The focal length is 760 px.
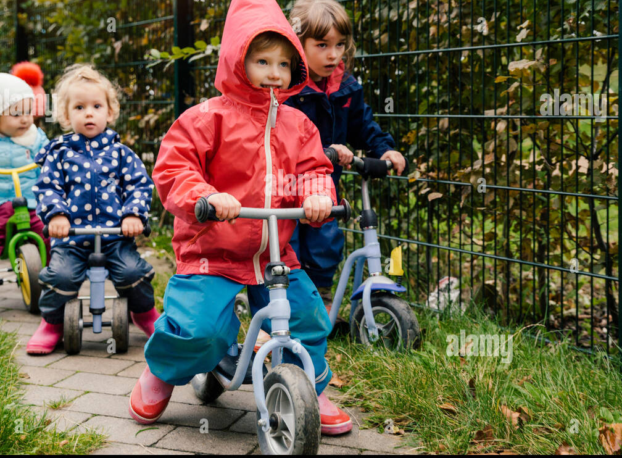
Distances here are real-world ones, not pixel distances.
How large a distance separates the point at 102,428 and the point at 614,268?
8.74 ft

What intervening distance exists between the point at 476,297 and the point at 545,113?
3.71 feet

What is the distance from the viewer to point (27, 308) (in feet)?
16.1

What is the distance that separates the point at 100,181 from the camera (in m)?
4.07

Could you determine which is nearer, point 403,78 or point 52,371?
point 52,371

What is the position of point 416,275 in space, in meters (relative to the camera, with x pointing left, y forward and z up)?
(-0.63, 4.58, -0.28)

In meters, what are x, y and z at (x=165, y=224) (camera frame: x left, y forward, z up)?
(1.32, 6.90, 0.04)

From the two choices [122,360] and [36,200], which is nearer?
[122,360]

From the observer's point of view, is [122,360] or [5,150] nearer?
[122,360]

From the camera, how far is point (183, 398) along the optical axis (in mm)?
3327

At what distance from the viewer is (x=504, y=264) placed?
443 cm

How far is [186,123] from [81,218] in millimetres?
1595

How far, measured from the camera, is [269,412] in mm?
2516

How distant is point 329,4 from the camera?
3.51 metres

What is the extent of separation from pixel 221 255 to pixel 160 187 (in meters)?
0.33

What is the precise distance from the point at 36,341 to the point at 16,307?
1.16 metres

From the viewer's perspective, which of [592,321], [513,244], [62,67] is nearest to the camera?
[592,321]

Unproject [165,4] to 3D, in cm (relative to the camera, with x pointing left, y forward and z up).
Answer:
(133, 685, 204)

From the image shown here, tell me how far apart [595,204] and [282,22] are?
2.01 metres

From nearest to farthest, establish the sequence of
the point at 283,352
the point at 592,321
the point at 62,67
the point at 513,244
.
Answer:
the point at 283,352
the point at 592,321
the point at 513,244
the point at 62,67

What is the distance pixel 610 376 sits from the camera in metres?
3.23

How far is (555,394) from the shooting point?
291 cm
